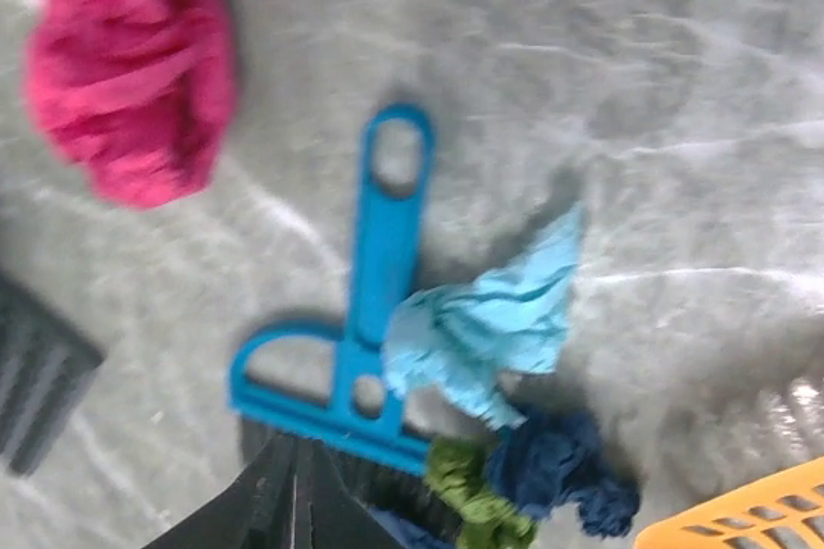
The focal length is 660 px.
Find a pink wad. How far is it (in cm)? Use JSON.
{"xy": [130, 67], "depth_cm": 15.1}
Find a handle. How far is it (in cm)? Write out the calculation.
Pixel: (386, 244)
Opposite edges: (358, 224), (419, 229)
Apparent span = √((419 − 358)² + (229 − 224)²) = 61 px
Actual span ≈ 1.7 cm
Depth = focal length × actual span ÷ apparent span = 660 × 1.7 ÷ 61 = 18.4 cm
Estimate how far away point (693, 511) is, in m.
0.172
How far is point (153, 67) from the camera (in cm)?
15.2
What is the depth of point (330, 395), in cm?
24.2
